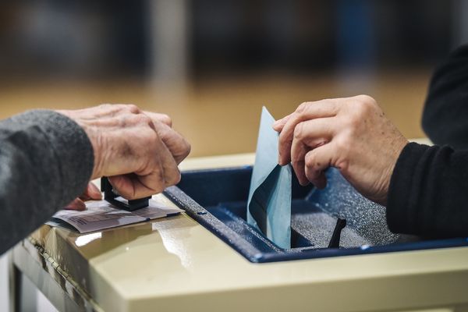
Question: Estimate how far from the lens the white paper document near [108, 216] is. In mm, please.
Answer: 1119 mm

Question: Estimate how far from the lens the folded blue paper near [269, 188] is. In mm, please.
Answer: 1178 mm

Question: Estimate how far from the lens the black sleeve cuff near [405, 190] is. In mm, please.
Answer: 1044 mm

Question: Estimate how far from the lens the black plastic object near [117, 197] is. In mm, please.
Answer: 1182 mm

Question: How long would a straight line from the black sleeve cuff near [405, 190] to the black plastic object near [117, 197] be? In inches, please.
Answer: 11.9 in

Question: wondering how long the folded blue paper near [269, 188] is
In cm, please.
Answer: 13.7 cm

